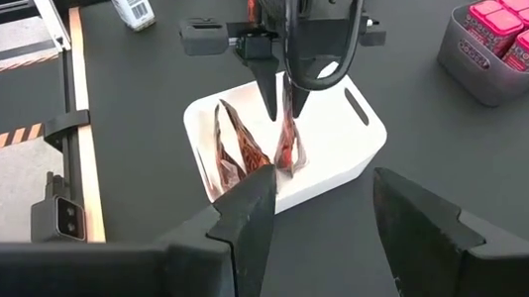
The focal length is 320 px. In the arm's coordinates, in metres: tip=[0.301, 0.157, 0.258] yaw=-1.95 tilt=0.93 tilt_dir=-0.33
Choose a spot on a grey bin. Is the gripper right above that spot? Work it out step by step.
Grey bin: pixel (475, 66)
Going straight down, the gripper lands at: (321, 277)
Offset right in the picture ≈ 0.223 m
Offset up in the picture ≈ 0.262 m
Picture right, in the arm's axes = (cos(yaw), sin(yaw)) = (cos(-1.95), sin(-1.95)) = (-0.370, -0.929)
Picture up, in the arm's axes = (-sin(yaw), cos(yaw)) = (0.929, -0.370)
Move = offset right × picture right + offset up × picture up = 0.223 × (-0.370, -0.929) + 0.262 × (0.929, -0.370) = (0.161, -0.304) m
Target = tip + move = (0.301, 0.157) + (0.161, -0.304) = (0.462, -0.147) m
Length of the move = √(0.161² + (-0.304)²) = 0.344 m
Lined up (within 0.02 m)? 0.344 ≥ 0.02, so no
